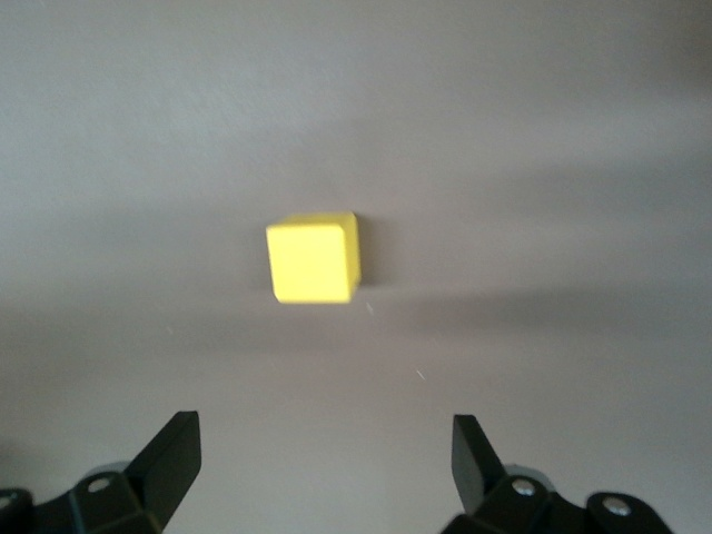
**Question:** how far behind pixel x=293, y=230, depth-wise, is pixel x=180, y=218? Reply in plain English.
**Answer:** I'd say 70 mm.

**Question:** which one closer to camera, pixel x=417, y=112 or pixel x=50, y=377? Reply in plain English.
**Answer:** Closer: pixel x=417, y=112

**Question:** depth of pixel x=482, y=83
Reply in plain English.
**Answer:** About 274 mm.

